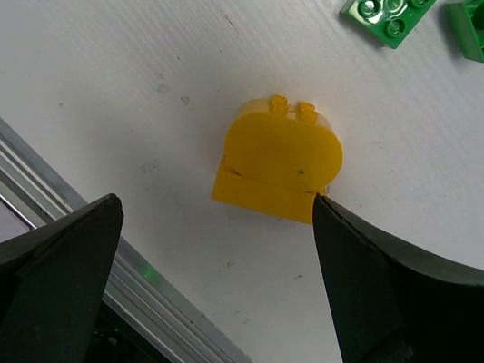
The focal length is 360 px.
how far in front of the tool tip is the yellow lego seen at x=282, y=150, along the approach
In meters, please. Moving straight along its axis, the tool tip reaches the level of the yellow lego seen at x=282, y=150 after 0.042 meters.
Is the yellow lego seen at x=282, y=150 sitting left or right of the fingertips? To bring the tool in line with the yellow lego seen at x=282, y=150, nudge it right.
